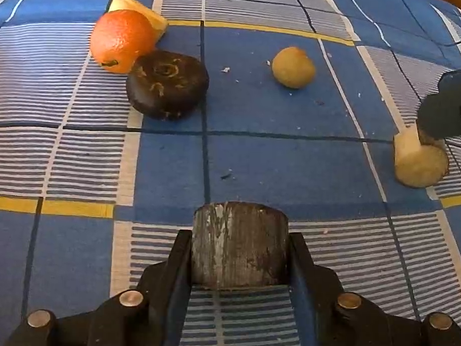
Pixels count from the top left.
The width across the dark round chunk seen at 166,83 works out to 41 mm.
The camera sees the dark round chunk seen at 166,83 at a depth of 146 mm.
